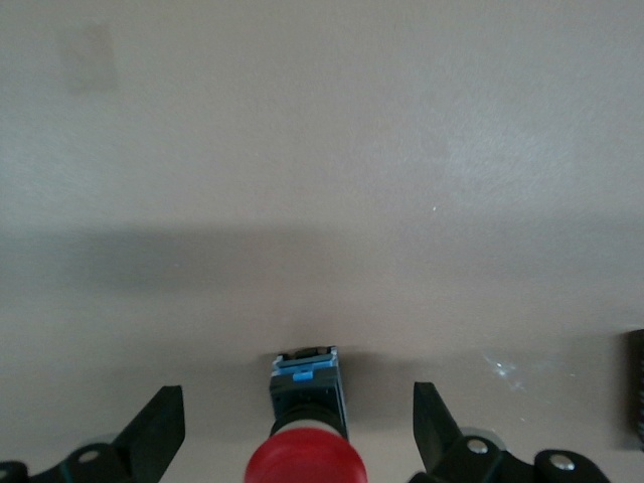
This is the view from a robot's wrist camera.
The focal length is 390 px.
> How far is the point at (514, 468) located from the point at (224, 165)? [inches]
6.2 in
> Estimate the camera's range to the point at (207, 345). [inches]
7.5 in
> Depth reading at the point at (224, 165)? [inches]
7.1 in
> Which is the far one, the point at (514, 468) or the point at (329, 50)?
the point at (329, 50)
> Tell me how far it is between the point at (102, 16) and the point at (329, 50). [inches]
4.1 in
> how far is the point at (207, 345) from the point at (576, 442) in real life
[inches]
7.7 in
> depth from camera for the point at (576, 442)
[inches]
7.9 in
